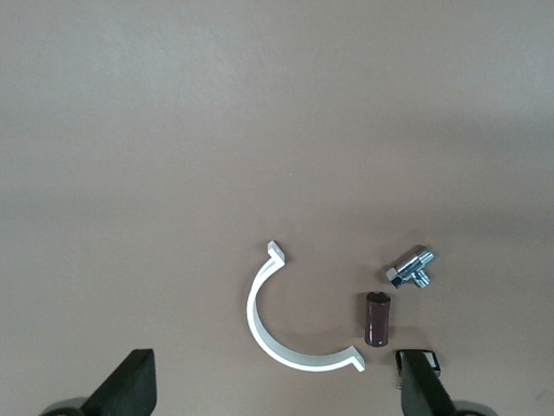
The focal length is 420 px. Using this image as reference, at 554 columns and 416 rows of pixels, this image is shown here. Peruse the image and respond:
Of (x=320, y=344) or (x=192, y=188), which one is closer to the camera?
(x=192, y=188)

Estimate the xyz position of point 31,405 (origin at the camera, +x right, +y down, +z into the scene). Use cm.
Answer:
(-34.8, 28.2, 60.9)

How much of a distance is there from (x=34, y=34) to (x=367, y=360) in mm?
545

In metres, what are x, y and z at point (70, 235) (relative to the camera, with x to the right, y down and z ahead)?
(-0.253, 0.034, 0.529)

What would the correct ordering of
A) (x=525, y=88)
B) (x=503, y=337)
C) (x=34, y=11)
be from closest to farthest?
(x=525, y=88) < (x=34, y=11) < (x=503, y=337)

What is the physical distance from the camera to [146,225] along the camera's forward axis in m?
0.516

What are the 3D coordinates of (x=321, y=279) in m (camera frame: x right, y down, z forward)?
(0.055, 0.088, 0.511)

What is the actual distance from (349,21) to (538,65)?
20.3 cm

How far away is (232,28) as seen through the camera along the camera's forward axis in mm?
445

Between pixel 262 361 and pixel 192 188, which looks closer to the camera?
pixel 192 188

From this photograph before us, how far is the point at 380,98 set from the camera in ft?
1.467

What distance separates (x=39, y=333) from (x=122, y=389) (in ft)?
1.758

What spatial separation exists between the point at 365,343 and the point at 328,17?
375 mm

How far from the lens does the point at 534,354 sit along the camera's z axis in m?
0.508

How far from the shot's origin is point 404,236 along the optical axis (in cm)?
48.5

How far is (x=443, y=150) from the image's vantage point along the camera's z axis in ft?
1.490

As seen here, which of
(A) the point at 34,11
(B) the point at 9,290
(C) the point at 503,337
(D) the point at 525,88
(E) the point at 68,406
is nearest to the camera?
(E) the point at 68,406

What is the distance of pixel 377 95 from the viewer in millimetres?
446

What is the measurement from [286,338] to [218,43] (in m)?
0.362

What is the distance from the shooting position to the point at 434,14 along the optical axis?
1.376 feet

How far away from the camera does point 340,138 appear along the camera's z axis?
463 millimetres

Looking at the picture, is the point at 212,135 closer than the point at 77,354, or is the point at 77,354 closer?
the point at 212,135

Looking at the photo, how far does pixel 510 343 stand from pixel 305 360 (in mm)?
262
